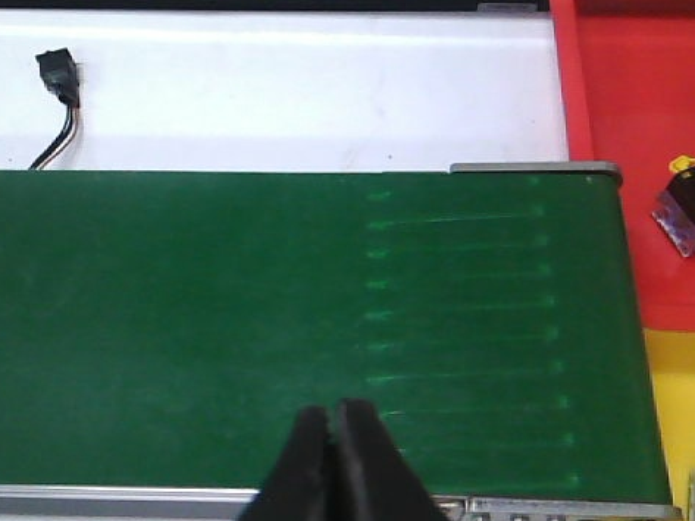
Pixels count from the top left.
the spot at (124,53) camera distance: 0.474 m
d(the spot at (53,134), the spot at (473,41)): 0.271 m
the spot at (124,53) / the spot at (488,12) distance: 0.241 m
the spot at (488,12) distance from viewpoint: 0.483 m
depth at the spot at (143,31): 0.483 m
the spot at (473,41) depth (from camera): 0.472 m
